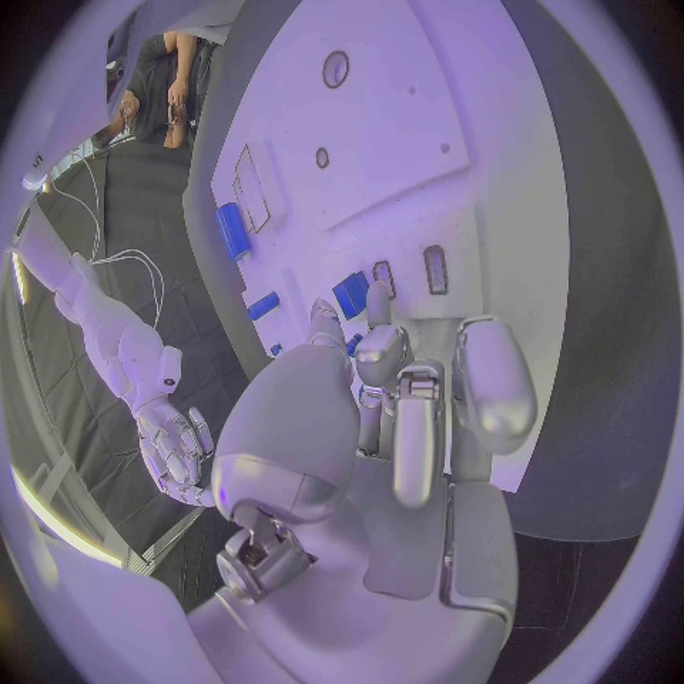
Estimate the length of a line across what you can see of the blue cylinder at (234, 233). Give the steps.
Actual size ≈ 6.1 cm
Edges: (225, 206), (242, 257)
Size in pixels = √((242 - 225)² + (257 - 206)²) = 54 px
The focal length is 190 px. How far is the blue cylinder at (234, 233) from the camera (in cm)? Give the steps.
Distance = focal length × actual size / size in pixels = 190 × 6.1 / 54 = 21.5 cm
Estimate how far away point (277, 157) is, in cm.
13.9
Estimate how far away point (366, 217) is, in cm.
12.3
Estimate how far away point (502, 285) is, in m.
0.087
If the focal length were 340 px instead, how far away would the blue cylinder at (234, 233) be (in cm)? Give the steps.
Distance = focal length × actual size / size in pixels = 340 × 6.1 / 54 = 38.4 cm
